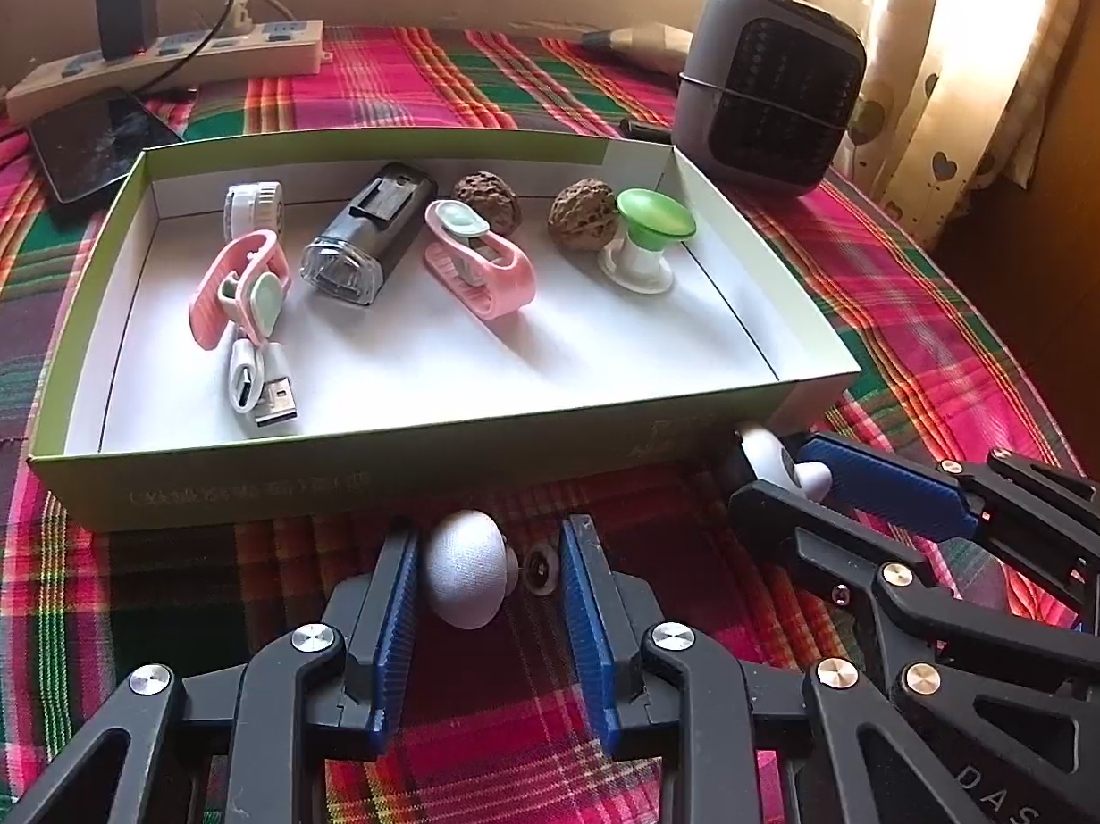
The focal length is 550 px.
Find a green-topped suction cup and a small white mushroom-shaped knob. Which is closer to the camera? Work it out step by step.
Green-topped suction cup: at (647, 236), depth ≈ 19.9 cm
Small white mushroom-shaped knob: at (464, 581), depth ≈ 10.6 cm
Compare the depths: 10.6 < 19.9
Closer to the camera: small white mushroom-shaped knob
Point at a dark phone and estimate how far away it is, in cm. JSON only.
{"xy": [102, 142], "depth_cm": 22.4}
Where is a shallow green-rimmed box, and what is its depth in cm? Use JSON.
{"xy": [401, 463], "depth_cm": 12.3}
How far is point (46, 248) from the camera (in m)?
0.179
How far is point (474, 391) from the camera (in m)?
0.168
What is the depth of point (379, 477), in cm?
12.5
